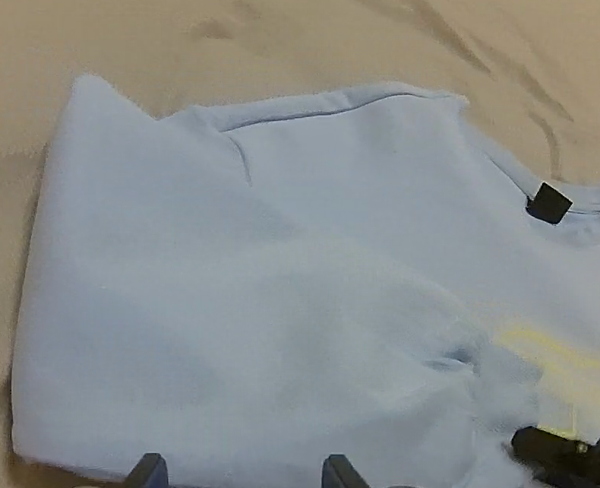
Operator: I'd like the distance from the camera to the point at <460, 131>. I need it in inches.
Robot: 14.0
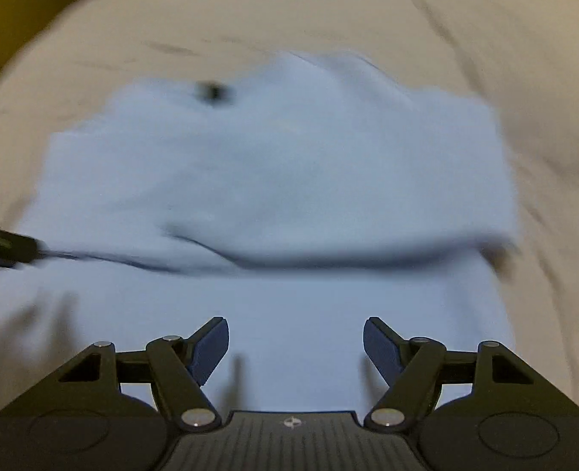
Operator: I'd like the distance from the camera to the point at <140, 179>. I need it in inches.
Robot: 10.6
